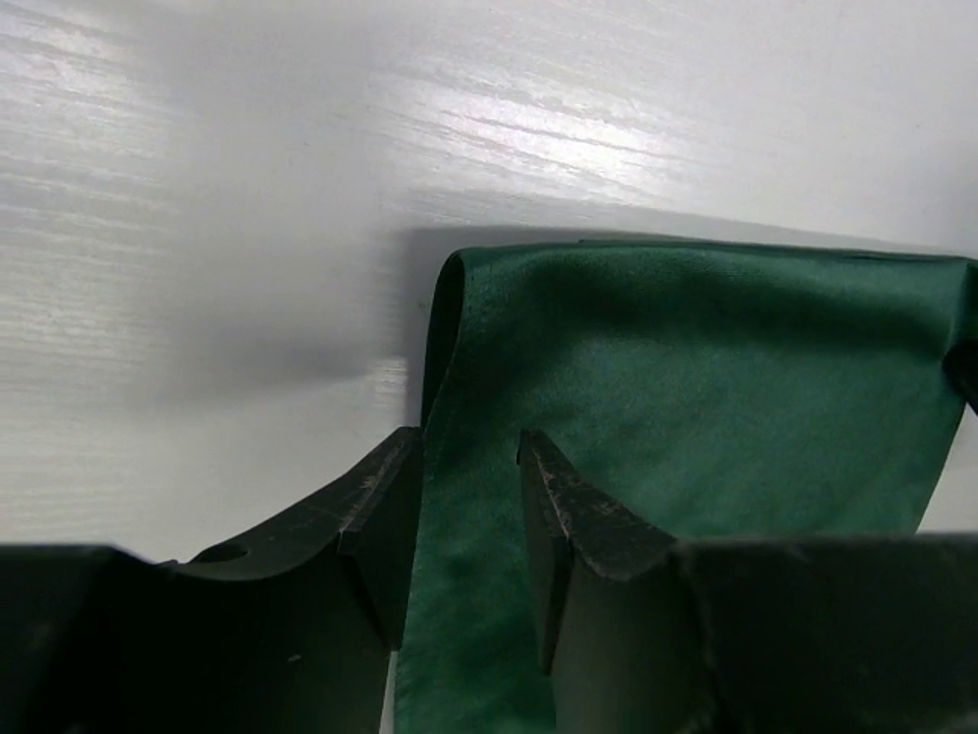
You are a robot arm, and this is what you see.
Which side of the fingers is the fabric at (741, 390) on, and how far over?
To line the gripper up with the fabric, it needs to move 3.8 inches to the right.

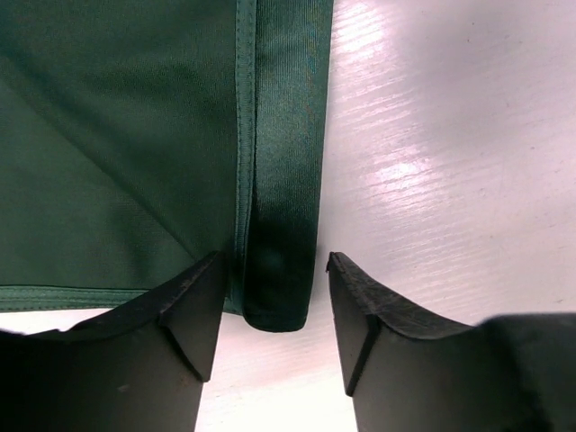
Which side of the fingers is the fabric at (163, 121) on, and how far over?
To line the gripper up with the fabric, it needs to move 1.9 inches to the left.

